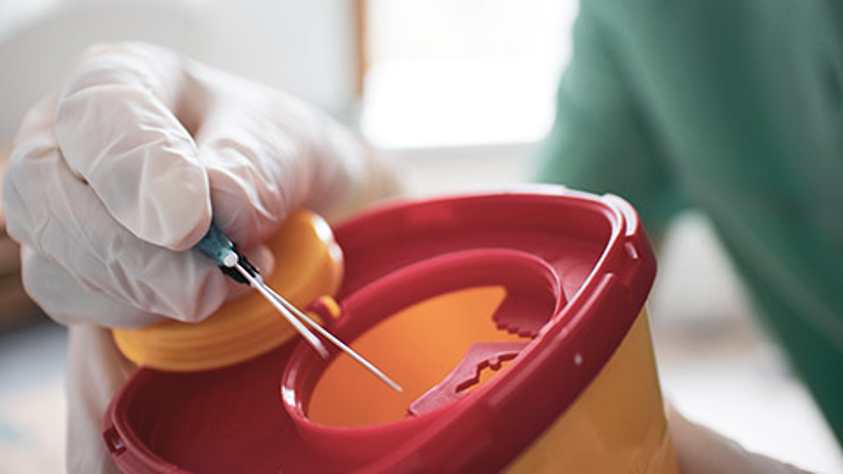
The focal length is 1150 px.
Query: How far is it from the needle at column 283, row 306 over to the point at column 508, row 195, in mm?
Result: 66
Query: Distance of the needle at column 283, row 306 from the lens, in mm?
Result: 261
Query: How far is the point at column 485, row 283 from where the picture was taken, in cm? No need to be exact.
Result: 28
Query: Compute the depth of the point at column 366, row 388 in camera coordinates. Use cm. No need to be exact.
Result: 27
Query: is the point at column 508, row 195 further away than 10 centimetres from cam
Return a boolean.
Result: true
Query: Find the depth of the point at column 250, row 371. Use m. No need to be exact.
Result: 0.27
